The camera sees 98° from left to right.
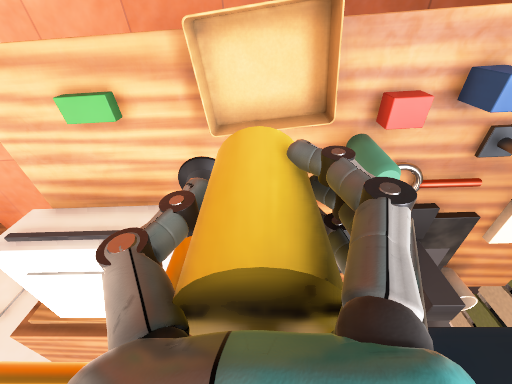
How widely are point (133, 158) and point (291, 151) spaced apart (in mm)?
448

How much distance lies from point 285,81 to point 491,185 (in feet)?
1.625

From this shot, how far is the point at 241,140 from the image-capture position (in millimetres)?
117

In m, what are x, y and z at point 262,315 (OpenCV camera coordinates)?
(0.002, 0.039, 0.070)

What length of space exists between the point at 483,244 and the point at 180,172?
0.782 m

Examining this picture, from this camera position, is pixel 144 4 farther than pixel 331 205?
Yes

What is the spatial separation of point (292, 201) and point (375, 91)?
387 millimetres

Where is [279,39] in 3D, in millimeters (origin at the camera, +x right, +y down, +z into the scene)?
(35, -225, 331)

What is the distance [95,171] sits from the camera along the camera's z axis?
18.91 inches

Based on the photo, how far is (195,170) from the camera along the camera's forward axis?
1.497ft

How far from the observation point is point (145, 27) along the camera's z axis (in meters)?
0.931

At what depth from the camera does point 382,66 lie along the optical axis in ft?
1.151

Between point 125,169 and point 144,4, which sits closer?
point 125,169

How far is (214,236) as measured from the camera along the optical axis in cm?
6.8

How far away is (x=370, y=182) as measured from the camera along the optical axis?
0.238 ft

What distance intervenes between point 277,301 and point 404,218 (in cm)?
4.2

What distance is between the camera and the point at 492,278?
0.673 m

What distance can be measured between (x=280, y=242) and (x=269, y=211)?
12 mm

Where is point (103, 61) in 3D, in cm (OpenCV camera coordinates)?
(-24.2, -20.7, 35.6)

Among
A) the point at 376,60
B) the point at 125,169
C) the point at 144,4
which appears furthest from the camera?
the point at 144,4

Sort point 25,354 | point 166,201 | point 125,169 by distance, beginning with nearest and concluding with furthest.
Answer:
point 166,201
point 125,169
point 25,354

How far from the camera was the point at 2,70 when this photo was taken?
0.367 metres

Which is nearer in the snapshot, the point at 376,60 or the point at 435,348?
the point at 376,60
